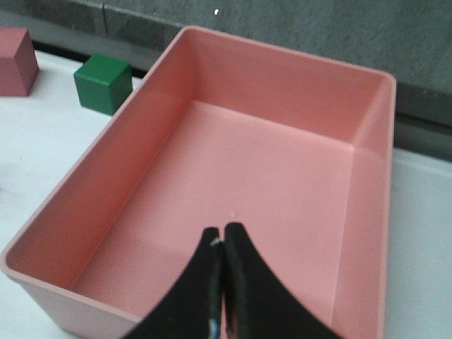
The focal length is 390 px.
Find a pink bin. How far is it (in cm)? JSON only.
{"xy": [264, 136], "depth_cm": 47.3}
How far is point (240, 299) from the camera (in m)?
0.077
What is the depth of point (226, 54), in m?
0.447
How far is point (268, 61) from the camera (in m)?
0.436
